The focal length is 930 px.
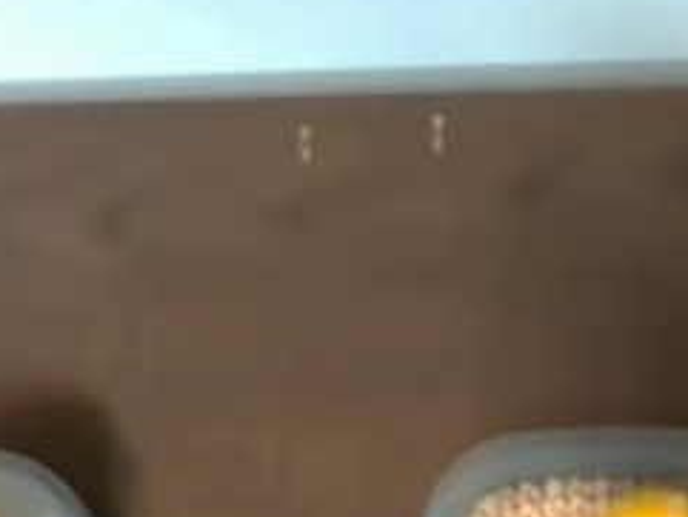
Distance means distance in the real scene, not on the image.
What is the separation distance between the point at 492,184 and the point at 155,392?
0.215 meters

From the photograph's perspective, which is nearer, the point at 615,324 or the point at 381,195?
the point at 615,324

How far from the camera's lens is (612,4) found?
1.719 feet

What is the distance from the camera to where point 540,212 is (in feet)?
1.695

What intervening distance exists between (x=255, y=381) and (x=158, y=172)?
0.528 ft

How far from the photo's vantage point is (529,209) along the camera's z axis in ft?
1.699

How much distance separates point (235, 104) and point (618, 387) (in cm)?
30.2

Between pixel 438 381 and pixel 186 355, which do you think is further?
pixel 186 355

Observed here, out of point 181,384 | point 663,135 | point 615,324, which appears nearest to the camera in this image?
point 615,324

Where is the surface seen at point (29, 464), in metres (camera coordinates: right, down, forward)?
(-0.143, 0.096, 0.464)

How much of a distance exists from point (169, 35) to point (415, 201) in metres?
0.183

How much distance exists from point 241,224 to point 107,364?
105 mm

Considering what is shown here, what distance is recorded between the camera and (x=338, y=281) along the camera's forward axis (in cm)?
51.3

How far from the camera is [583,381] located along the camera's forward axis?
449 mm

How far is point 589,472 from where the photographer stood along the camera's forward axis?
1.193ft

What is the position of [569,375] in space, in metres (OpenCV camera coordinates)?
(0.113, 0.059, 0.453)

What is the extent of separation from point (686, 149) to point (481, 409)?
20.8 cm

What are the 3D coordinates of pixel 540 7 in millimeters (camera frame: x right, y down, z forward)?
(116, -147, 533)

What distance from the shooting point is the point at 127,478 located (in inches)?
18.53

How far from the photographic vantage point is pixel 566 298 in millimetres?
479

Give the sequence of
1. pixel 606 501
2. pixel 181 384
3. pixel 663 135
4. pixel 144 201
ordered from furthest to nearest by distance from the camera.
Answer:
pixel 144 201 → pixel 663 135 → pixel 181 384 → pixel 606 501

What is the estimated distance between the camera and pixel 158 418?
0.487 metres

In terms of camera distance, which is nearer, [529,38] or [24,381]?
[24,381]
